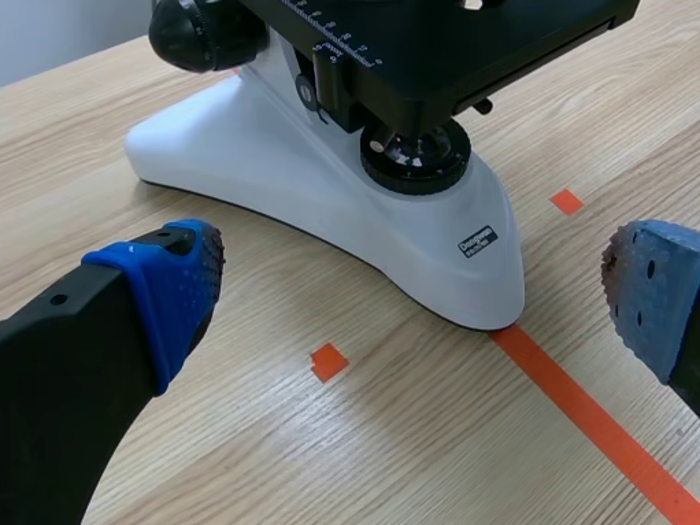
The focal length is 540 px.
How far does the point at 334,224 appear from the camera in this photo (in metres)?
0.34

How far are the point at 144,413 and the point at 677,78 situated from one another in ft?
1.72

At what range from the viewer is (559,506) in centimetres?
27.8

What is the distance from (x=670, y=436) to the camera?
29.6cm

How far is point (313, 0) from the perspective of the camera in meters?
0.22

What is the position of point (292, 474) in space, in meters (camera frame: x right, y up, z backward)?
(-0.031, -0.114, -0.292)

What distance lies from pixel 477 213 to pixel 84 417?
26.0 cm

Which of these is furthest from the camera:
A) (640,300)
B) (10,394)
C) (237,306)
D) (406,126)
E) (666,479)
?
(237,306)

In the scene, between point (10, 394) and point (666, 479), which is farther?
point (666, 479)

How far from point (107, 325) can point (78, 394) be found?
11mm

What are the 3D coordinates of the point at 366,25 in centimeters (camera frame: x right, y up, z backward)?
(0.7, 9.4, -21.1)

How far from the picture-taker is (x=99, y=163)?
436mm

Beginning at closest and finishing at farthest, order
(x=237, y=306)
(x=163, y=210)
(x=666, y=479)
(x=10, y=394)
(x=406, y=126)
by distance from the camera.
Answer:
(x=10, y=394), (x=406, y=126), (x=666, y=479), (x=237, y=306), (x=163, y=210)

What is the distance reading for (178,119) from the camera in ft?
1.27

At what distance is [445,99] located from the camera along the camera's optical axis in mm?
192

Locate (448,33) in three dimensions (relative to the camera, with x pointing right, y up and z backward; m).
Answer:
(0.038, 0.089, -0.205)

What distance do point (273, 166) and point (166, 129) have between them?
9.8 cm

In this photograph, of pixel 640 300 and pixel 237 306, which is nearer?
pixel 640 300

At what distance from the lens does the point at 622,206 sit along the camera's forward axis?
394 mm

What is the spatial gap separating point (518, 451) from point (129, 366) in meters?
0.25

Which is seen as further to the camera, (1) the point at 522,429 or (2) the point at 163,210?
(2) the point at 163,210

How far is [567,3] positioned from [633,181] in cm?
23.8

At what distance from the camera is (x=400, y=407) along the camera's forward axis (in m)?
0.31
